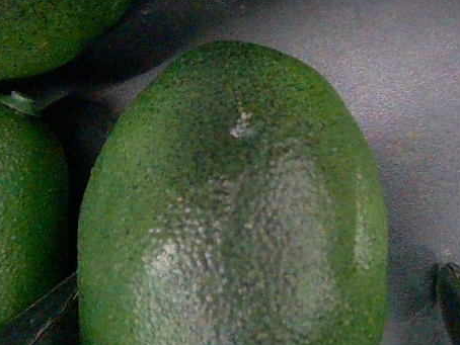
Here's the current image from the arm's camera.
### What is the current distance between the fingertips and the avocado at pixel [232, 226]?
1.8 inches

